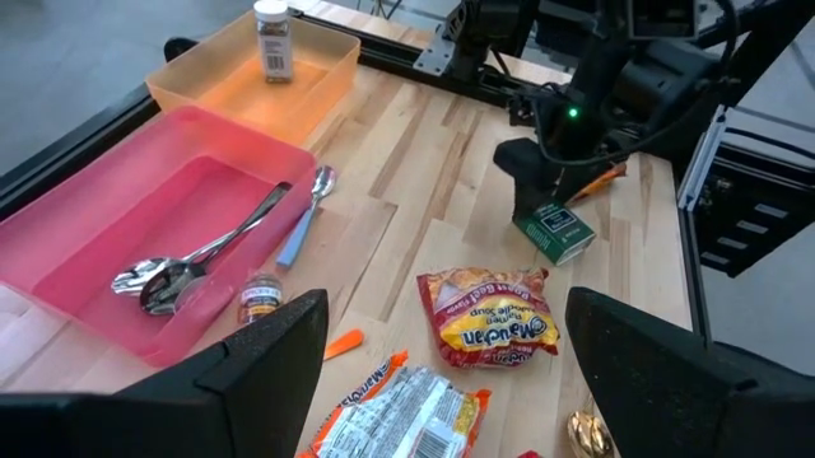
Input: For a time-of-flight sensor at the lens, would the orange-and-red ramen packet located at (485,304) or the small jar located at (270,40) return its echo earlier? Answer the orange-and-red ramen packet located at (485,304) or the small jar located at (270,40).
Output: The orange-and-red ramen packet
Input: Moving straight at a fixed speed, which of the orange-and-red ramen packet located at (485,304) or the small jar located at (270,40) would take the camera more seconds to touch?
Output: The small jar
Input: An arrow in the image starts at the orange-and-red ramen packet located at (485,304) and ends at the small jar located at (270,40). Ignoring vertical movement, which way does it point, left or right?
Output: Left
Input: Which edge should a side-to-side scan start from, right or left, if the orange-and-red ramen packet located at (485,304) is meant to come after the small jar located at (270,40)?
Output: Left
